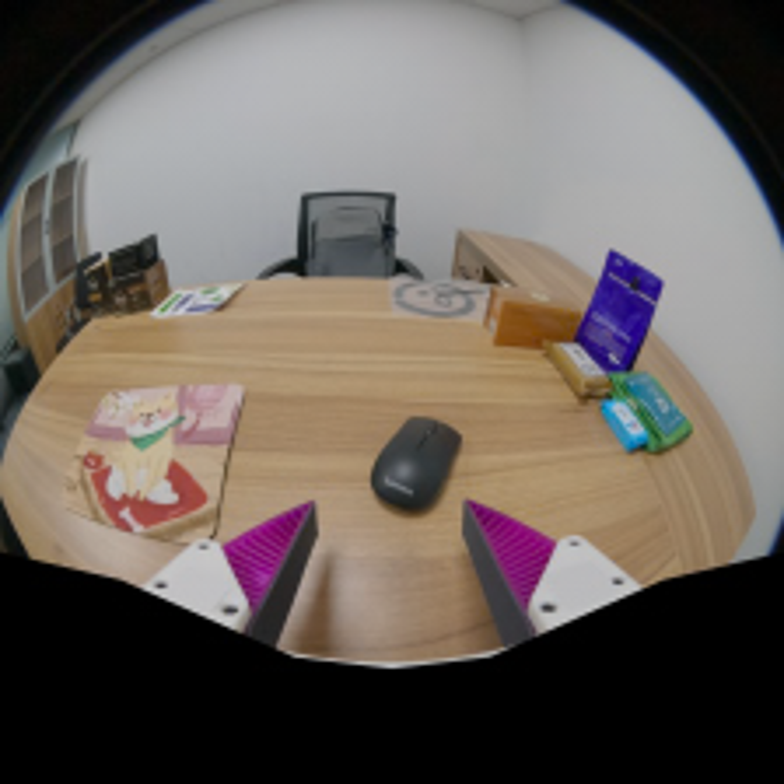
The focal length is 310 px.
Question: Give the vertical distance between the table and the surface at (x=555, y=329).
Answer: 0.040 metres

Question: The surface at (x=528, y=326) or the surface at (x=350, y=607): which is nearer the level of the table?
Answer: The surface at (x=350, y=607)

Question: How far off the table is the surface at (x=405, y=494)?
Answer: 0.022 metres

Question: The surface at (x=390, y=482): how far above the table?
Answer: 0.026 metres

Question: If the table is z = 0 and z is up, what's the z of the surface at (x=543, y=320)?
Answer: 0.053 metres

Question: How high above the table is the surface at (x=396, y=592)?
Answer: 0.000 metres

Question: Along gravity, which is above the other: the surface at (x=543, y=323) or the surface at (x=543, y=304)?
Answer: The surface at (x=543, y=304)

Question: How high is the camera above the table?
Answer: 0.237 metres

